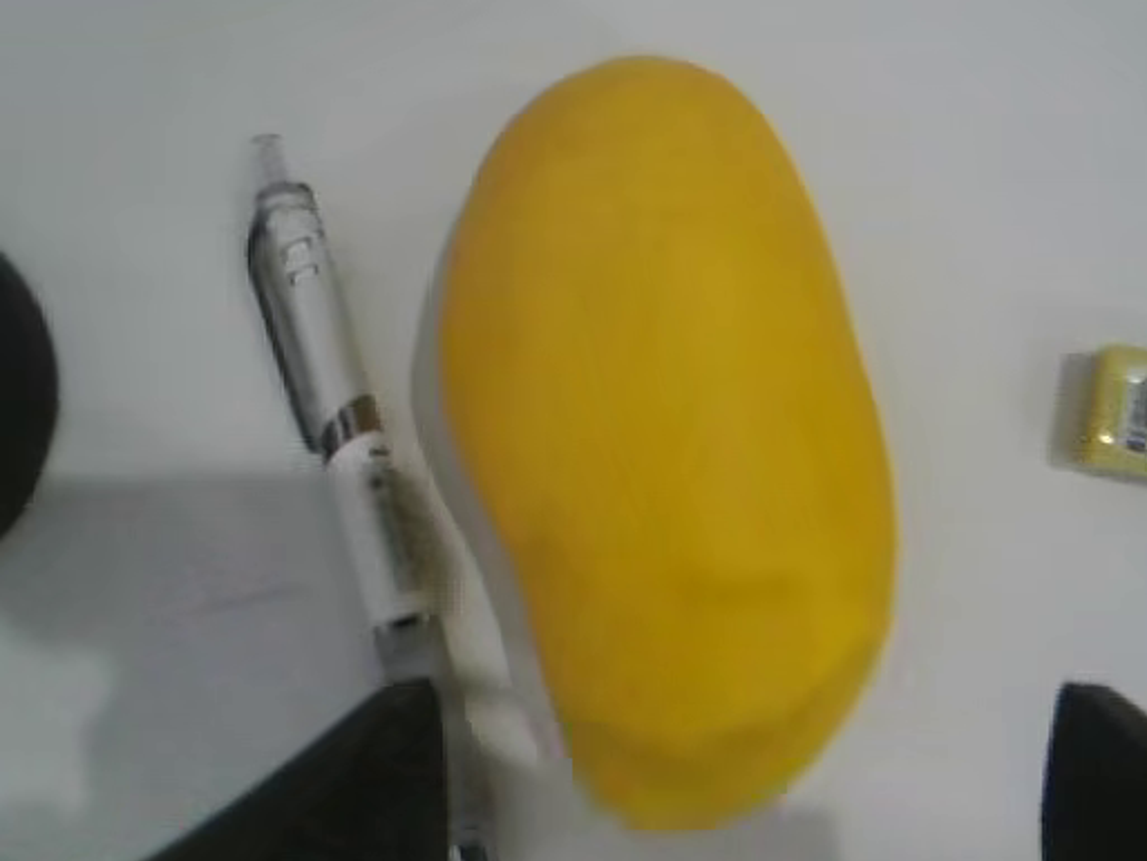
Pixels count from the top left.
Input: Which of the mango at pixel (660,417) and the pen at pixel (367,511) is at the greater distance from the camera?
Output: The pen.
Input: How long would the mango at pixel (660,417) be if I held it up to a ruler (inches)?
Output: 4.6 inches.
